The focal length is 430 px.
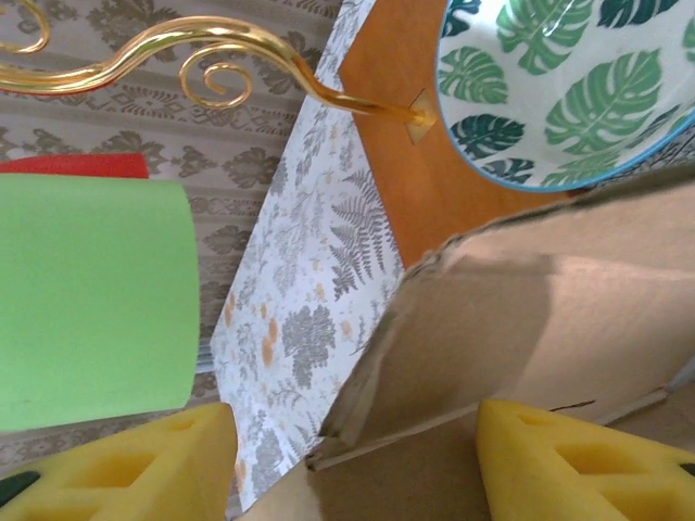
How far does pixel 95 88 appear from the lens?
18.9 centimetres

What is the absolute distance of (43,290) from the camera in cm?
10.6

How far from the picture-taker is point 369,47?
309 mm

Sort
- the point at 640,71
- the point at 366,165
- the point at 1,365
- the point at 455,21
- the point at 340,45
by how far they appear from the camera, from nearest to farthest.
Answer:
the point at 1,365 → the point at 640,71 → the point at 455,21 → the point at 366,165 → the point at 340,45

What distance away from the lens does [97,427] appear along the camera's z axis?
732 mm

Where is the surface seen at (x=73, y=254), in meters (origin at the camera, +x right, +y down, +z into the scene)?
(-0.073, -0.001, 0.111)

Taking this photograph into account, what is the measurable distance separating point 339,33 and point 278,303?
0.994 ft

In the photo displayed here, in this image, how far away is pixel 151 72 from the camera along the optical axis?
0.39 metres

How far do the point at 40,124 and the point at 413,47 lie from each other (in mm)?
352

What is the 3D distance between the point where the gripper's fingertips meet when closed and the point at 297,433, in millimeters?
429

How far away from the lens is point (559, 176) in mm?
155

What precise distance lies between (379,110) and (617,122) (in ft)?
0.41

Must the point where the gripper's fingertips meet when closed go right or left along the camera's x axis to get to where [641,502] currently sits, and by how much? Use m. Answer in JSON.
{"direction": "right", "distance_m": 0.040}

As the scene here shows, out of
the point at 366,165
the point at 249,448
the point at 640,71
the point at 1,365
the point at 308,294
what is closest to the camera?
the point at 1,365

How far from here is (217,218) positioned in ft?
1.89

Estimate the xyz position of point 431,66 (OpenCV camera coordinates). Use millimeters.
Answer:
(49, -118, 256)

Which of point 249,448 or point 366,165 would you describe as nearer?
point 366,165

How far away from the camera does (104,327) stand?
0.367 ft

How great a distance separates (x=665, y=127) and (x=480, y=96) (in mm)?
88

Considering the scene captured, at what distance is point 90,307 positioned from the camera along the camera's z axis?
4.34 inches

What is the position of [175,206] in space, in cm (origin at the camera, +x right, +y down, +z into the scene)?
(-5.4, -1.7, 13.1)

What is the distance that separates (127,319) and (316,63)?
385 millimetres

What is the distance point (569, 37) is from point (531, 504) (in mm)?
199

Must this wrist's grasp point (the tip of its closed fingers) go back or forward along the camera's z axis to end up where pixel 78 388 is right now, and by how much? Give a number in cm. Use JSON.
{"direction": "forward", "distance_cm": 2.0}

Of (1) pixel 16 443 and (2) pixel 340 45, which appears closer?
(2) pixel 340 45

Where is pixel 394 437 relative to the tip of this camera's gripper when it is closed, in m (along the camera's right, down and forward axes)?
(0.009, 0.004, 0.001)

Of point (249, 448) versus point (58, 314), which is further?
point (249, 448)
